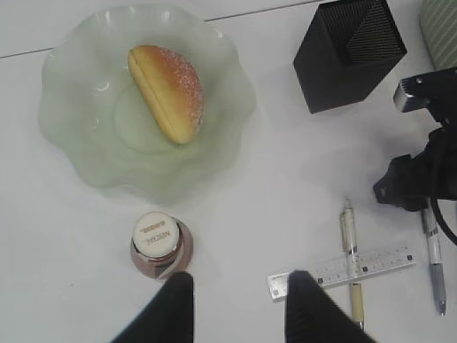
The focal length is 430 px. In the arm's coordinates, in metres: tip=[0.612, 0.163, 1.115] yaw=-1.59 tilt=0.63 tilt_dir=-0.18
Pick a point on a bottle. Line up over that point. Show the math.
Bottle: at (159, 243)
Going straight down, the gripper lands at: (199, 299)
Offset right in the picture ≈ -0.034 m
Offset up in the picture ≈ 0.038 m
Picture right, in the arm's axes = (cos(yaw), sin(yaw)) = (cos(-1.59), sin(-1.59)) = (-0.019, -1.000)
Picture up, in the arm's axes = (-sin(yaw), cos(yaw)) = (1.000, -0.019)
Move = offset right · picture right + offset up · picture up = -0.034 · (-0.019, -1.000) + 0.038 · (1.000, -0.019) = (0.039, 0.033) m
Target = tip + move = (0.612, 0.163) + (0.039, 0.033) = (0.651, 0.196) m
Length of the move = √(0.039² + 0.033²) = 0.051 m
Already lined up (within 0.02 m)? 0.051 ≥ 0.02, so no
